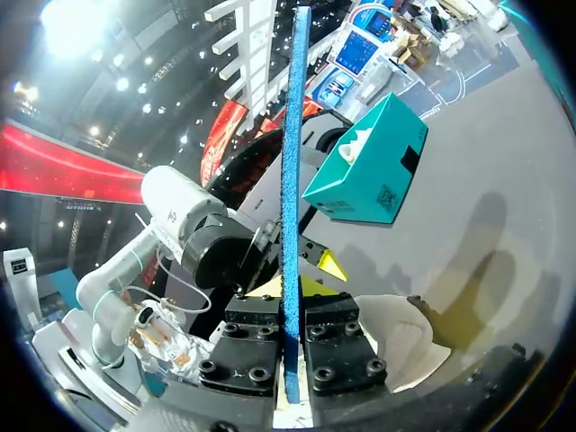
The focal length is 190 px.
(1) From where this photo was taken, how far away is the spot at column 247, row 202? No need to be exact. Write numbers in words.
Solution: Two hundred fifty-five centimetres.
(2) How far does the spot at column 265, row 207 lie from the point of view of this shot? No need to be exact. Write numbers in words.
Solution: Two hundred fifty-eight centimetres.
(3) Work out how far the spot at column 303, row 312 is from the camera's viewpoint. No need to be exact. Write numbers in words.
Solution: Eight centimetres.
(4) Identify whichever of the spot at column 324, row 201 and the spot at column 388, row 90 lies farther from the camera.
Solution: The spot at column 388, row 90.
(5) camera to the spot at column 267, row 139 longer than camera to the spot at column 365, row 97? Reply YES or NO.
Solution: NO.
